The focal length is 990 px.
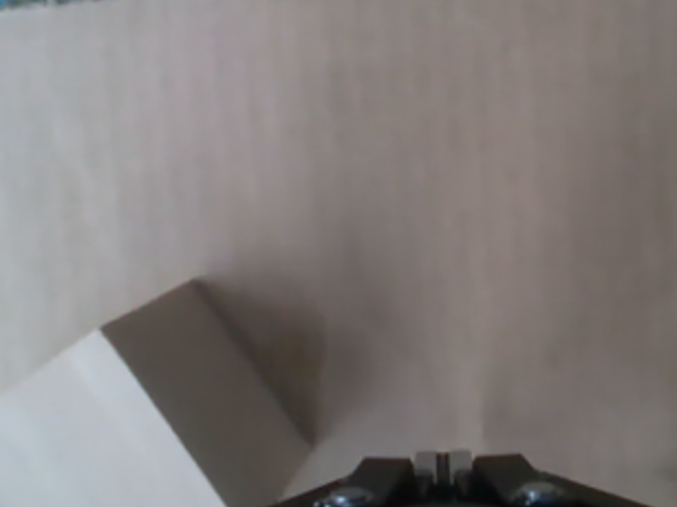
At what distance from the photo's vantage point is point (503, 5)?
10.36 inches

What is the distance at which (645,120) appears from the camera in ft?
0.852

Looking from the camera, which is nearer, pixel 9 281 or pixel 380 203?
pixel 380 203

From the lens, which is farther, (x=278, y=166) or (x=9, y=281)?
(x=9, y=281)

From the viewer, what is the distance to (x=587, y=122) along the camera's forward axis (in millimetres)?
263

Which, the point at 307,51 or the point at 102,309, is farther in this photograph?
the point at 102,309

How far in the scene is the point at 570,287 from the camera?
10.63 inches

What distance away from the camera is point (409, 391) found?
28.3 cm

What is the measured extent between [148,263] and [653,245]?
14.2 centimetres

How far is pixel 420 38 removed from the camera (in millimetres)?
269

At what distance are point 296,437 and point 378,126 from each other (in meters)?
0.090

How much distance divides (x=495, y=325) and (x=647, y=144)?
65 mm

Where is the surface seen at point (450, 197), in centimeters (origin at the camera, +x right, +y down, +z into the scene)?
(3.1, -1.5, 27.3)

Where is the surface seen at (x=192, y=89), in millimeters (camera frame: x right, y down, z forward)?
(-40, -46, 283)

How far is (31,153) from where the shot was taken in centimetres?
29.4

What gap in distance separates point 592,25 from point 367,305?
0.099m

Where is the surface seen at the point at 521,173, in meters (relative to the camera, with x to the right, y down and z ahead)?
(0.050, -0.022, 0.268)

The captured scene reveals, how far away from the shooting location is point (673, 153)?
0.259m

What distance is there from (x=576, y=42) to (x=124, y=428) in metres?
0.149

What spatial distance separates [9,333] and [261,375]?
7.4 cm

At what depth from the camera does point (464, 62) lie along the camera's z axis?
0.876ft
